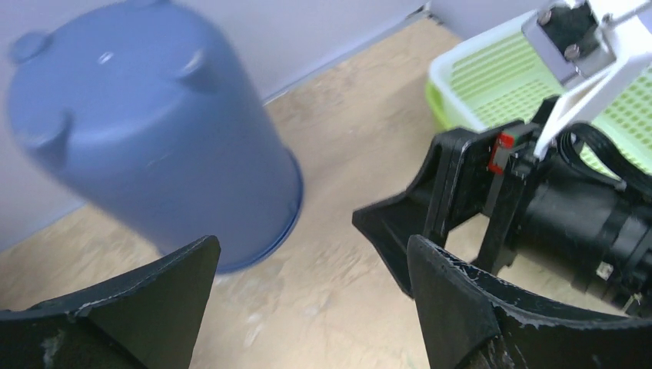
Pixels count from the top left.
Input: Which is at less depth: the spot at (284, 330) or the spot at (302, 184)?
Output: The spot at (284, 330), I think.
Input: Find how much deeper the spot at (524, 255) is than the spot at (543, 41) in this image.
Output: 3.3 centimeters, approximately.
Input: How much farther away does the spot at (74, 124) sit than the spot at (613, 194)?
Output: By about 8.9 centimeters.
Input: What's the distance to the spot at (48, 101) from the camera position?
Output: The spot at (48, 101) sits about 25.3 centimeters away.
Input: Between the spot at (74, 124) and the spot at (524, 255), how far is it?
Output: Just about 31.6 centimeters.
